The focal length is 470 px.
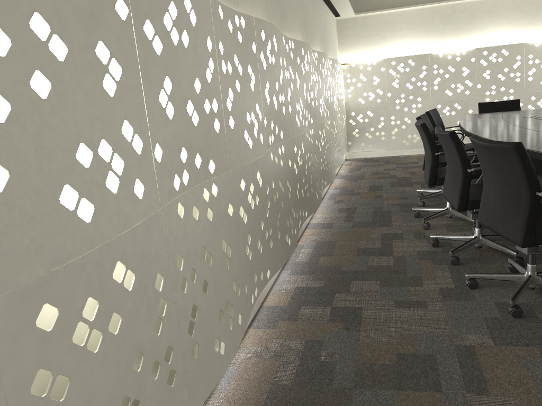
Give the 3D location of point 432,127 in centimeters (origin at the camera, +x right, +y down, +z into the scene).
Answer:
(144, -68, 418)

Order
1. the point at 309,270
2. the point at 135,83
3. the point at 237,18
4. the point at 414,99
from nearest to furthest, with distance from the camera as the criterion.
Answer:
the point at 135,83 < the point at 237,18 < the point at 309,270 < the point at 414,99

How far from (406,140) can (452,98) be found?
0.83m

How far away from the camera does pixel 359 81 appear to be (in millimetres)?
6762

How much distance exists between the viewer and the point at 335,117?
542 centimetres

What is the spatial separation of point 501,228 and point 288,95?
1.71m

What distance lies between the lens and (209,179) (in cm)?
167

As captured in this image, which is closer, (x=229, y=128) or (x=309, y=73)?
(x=229, y=128)

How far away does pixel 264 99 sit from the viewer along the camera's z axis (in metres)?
2.40

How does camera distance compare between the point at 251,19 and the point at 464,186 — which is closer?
the point at 251,19

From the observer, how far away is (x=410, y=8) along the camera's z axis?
6.39 metres

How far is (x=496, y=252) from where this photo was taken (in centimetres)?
278

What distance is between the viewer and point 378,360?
5.92 feet

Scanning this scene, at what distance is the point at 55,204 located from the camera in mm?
856

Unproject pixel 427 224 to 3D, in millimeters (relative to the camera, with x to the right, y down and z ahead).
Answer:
(1113, 156, 3327)

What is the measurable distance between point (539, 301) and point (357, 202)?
2311mm

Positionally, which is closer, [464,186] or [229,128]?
[229,128]

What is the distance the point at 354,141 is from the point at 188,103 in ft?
18.4

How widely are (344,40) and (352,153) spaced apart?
1.65 m

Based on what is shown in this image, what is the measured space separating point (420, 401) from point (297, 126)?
2.01 metres

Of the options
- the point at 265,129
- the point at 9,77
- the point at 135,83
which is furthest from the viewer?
the point at 265,129

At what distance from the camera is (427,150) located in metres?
3.31

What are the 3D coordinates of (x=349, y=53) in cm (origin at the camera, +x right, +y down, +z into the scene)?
(114, -218, 683)
